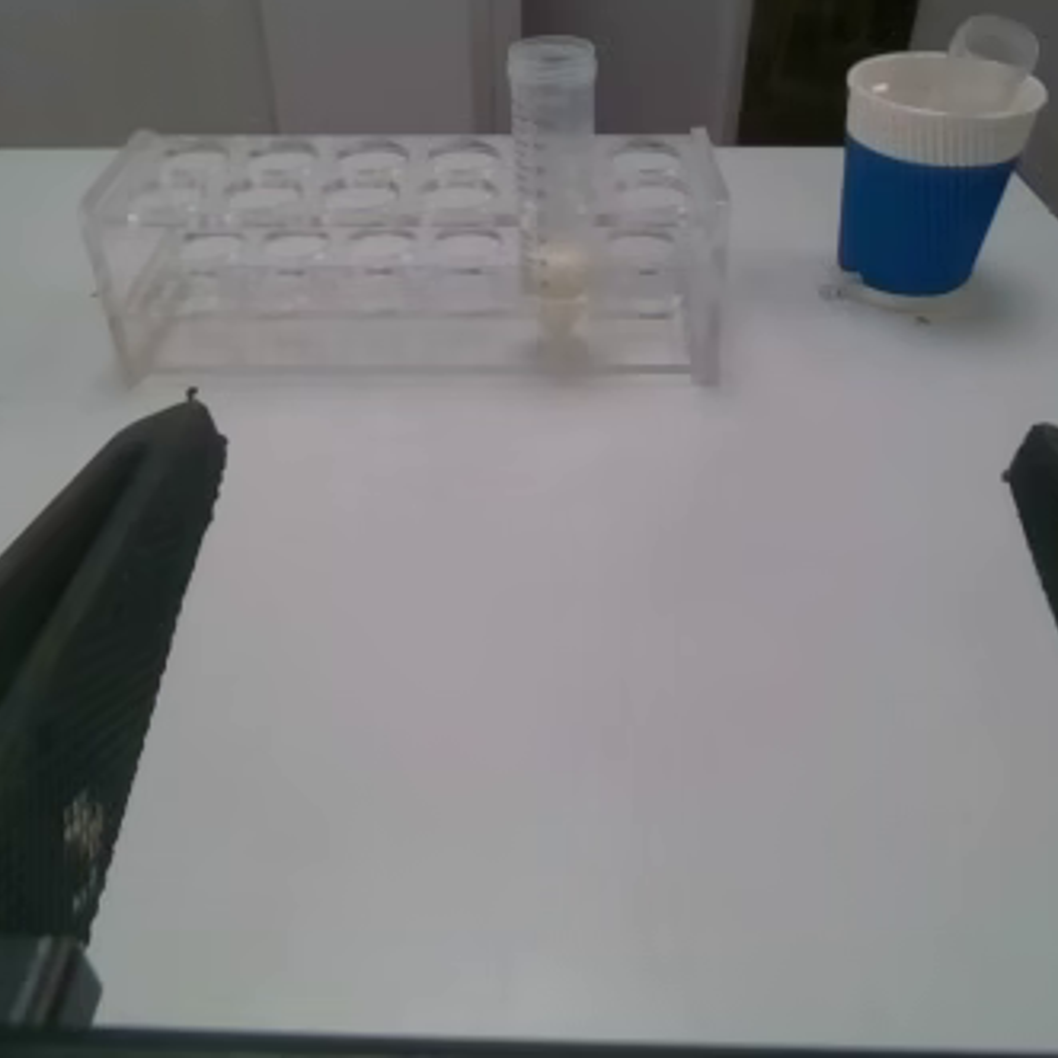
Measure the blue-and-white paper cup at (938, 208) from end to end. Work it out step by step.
Real span ≈ 10.0 cm
Opposite edges: (934, 294), (948, 54)
Apparent span = √((948 − 934)² + (294 − 54)²) = 240 px
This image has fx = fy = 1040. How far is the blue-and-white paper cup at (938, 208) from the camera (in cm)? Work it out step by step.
Distance = focal length × real span / apparent span = 1040 × 10.0 / 240 = 43.3 cm
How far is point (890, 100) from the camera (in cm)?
40.2
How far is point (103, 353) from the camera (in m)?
0.434
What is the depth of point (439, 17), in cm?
106.8
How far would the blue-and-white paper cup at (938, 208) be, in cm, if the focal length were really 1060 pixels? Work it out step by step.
Distance = focal length × real span / apparent span = 1060 × 10.0 / 240 = 44.2 cm
